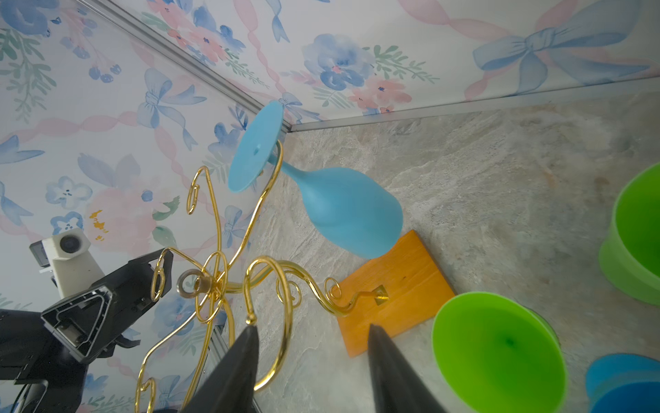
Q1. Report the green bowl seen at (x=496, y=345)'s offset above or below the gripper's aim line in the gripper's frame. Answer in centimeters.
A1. It's 15 centimeters down in the gripper's frame.

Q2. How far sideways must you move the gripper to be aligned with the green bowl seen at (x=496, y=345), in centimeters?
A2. That's 20 centimeters right.

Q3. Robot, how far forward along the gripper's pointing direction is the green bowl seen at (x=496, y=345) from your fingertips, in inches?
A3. Around 4 inches forward.

